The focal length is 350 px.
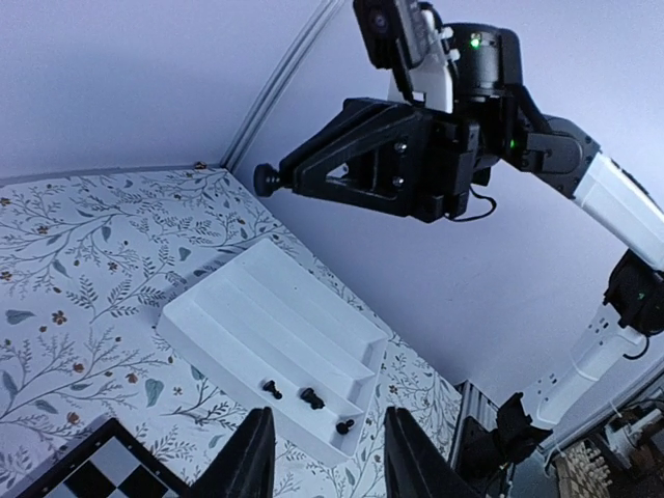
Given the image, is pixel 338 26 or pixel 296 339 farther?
pixel 338 26

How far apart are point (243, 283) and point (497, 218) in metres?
0.46

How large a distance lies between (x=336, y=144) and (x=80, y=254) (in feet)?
1.18

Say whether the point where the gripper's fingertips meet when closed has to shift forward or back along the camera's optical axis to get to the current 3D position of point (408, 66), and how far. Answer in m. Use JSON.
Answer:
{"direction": "forward", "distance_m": 0.094}

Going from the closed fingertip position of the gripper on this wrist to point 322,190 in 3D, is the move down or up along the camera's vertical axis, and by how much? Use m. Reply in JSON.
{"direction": "up", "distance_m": 0.080}

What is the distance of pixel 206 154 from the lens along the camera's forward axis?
73.9 centimetres

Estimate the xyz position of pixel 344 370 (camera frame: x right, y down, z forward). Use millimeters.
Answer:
(23, 182, 487)

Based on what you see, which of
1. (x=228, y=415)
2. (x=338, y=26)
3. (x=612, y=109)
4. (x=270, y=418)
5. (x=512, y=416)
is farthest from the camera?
(x=338, y=26)

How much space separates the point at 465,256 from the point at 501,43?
18.75 inches

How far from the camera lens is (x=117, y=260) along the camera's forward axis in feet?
1.29

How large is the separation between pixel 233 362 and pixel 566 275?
0.60 meters

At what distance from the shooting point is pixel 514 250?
23.79 inches

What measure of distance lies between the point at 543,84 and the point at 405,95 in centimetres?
49.5

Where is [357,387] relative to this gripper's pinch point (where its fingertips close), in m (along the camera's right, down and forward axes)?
(0.040, 0.154, 0.386)

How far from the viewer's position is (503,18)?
0.52 m

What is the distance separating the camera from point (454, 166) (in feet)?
0.64

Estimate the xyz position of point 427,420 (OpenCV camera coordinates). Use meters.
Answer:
(0.161, 0.288, 0.513)

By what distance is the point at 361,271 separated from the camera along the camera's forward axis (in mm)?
738

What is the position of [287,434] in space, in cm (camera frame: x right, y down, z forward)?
(-4.5, 20.8, 34.8)

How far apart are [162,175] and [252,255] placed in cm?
23.8

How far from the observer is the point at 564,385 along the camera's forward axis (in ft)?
1.22

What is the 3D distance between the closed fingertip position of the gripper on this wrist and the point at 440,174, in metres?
0.16

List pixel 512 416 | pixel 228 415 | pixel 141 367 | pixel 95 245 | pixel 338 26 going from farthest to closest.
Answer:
pixel 338 26
pixel 512 416
pixel 95 245
pixel 228 415
pixel 141 367

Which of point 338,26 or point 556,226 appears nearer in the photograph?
point 556,226

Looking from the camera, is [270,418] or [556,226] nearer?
[270,418]

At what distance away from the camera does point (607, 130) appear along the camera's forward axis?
482 mm

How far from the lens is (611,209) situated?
25.9 cm
